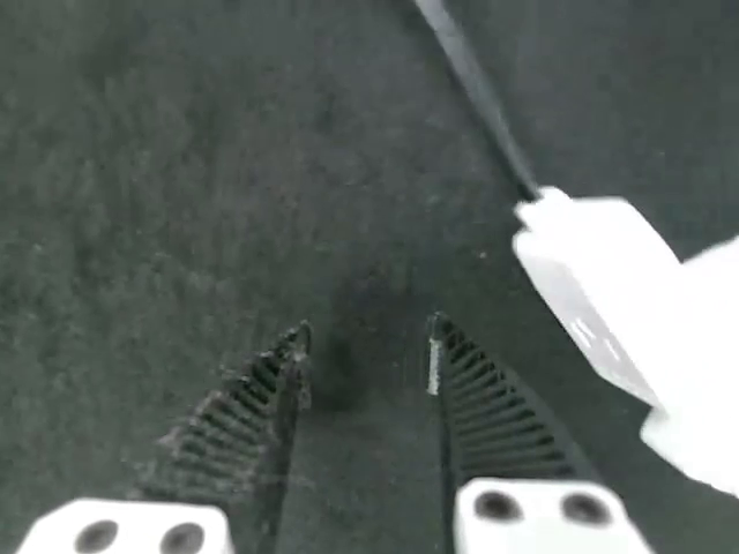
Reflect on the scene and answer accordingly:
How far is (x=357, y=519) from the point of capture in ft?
0.462

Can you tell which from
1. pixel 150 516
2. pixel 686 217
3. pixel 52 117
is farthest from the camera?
pixel 686 217

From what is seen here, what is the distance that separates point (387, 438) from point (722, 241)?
0.103 metres

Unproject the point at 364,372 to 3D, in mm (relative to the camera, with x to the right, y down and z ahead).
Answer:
(0, 27, 135)

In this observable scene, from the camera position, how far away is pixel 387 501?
0.463 feet

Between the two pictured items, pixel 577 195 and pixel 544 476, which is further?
pixel 577 195

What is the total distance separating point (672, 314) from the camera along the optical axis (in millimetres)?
113

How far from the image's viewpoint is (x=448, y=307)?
0.135m

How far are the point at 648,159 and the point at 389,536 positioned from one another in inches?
4.73

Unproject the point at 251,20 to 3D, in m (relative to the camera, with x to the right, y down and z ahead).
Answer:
(-0.025, -0.056, 0.119)

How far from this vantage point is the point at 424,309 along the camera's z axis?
13.4 cm

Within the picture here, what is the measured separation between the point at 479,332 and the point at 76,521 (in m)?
0.097

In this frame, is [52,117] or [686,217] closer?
[52,117]

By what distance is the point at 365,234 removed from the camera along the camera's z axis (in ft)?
0.425

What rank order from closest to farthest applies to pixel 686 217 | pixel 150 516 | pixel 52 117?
1. pixel 150 516
2. pixel 52 117
3. pixel 686 217

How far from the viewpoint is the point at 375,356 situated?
5.30 inches

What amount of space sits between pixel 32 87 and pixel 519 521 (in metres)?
0.129

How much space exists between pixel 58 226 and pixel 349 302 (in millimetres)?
70

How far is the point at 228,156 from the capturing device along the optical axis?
0.123 m

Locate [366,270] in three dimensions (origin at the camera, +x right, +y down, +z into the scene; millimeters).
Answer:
(1, 0, 131)

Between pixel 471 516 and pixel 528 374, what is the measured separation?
0.238 feet

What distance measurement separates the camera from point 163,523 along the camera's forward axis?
0.240 feet
